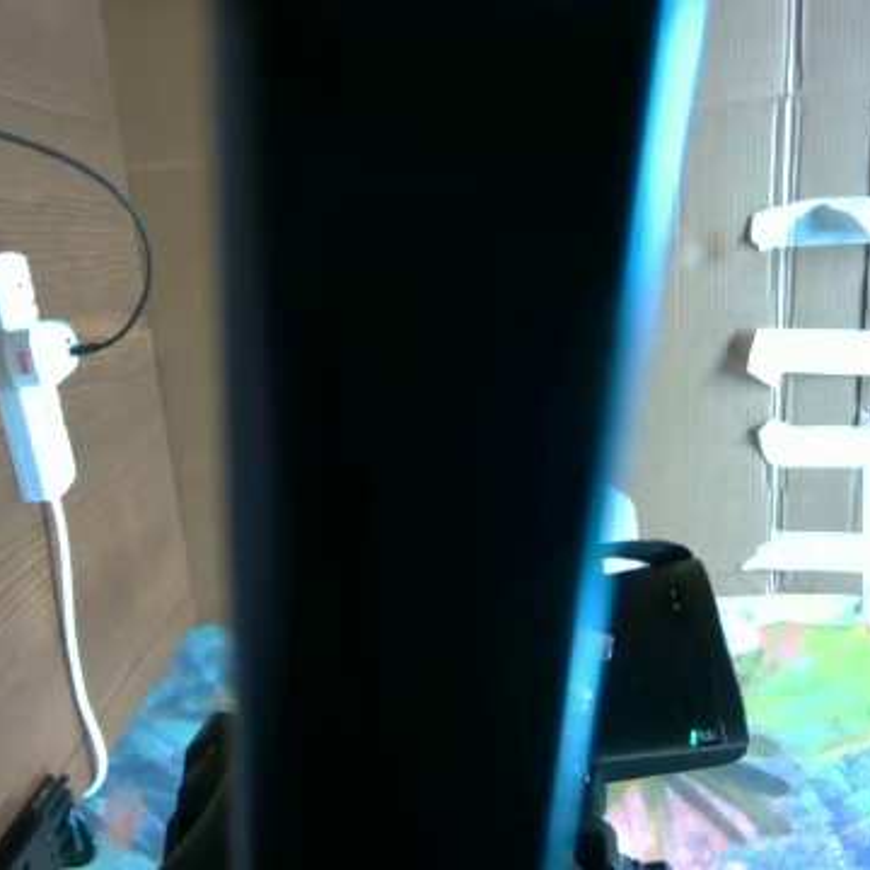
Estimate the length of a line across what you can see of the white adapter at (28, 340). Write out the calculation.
True size ≈ 20.5 cm
Edges: (6, 253), (67, 489)
Size in pixels = √((67 - 6)² + (489 - 253)²) = 244 px
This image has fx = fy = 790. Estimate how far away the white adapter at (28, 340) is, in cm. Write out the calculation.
Distance from the camera = focal length · true size / size in pixels = 790 · 20.5 / 244 = 66.4 cm
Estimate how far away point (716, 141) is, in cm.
83.7
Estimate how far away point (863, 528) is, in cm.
91.7
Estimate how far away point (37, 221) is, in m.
0.721
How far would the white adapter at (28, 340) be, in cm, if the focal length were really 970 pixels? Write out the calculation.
Distance from the camera = focal length · true size / size in pixels = 970 · 20.5 / 244 = 81.5 cm
